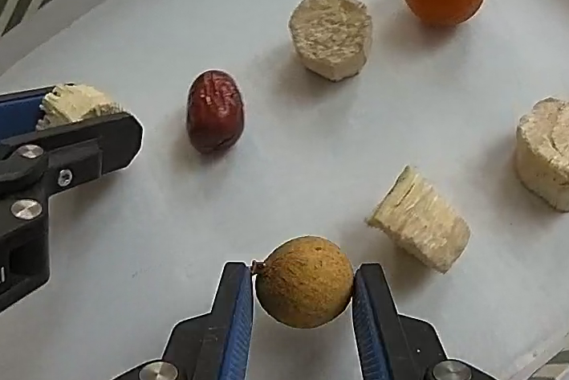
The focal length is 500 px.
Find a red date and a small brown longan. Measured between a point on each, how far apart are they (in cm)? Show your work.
Red date: pixel (215, 111), depth ≈ 15.4 cm
Small brown longan: pixel (303, 281), depth ≈ 11.0 cm
Gap across the image ≈ 5.0 cm
Depth gap = 15.4 − 11.0 = 4.4 cm
Total distance = √(gap across the image² + depth gap²) = √(5.0² + 4.4²) = 6.7 cm
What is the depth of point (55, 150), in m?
0.128
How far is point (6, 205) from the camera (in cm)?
9.4
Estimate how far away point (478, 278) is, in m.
0.131
